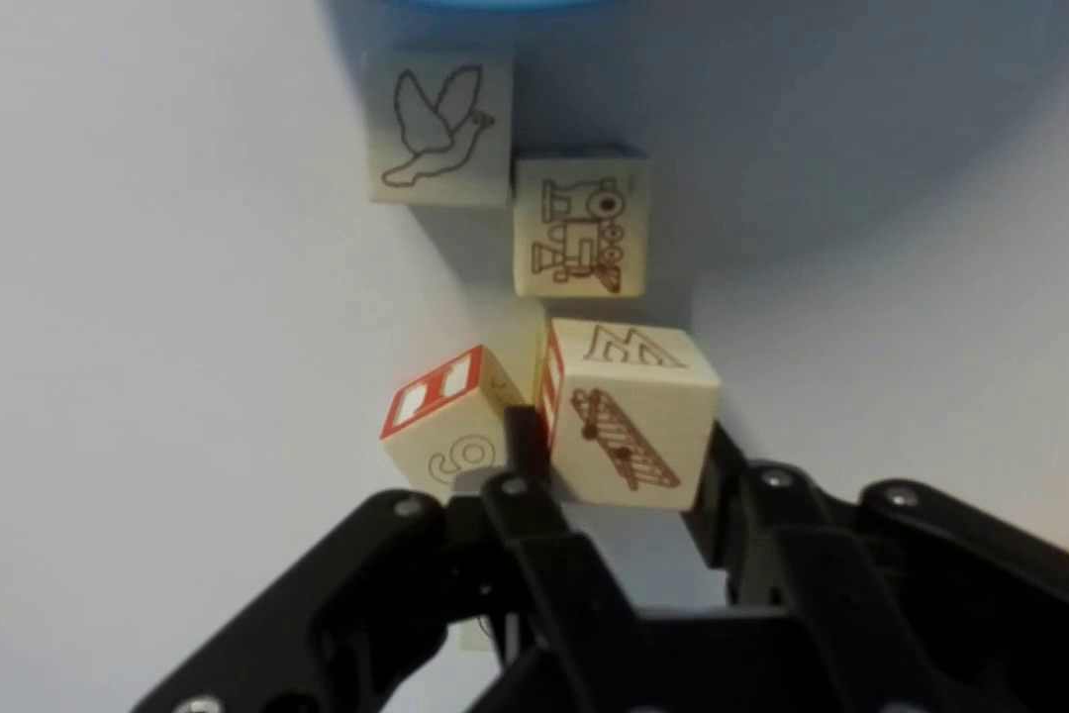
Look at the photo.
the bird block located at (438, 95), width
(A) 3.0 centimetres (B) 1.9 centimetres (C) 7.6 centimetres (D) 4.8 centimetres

(A) 3.0 centimetres

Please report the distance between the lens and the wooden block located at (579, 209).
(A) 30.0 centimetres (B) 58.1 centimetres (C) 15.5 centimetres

(C) 15.5 centimetres

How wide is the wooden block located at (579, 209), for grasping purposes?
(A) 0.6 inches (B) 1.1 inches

(B) 1.1 inches

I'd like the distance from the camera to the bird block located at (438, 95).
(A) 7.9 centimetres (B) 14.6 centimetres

(B) 14.6 centimetres

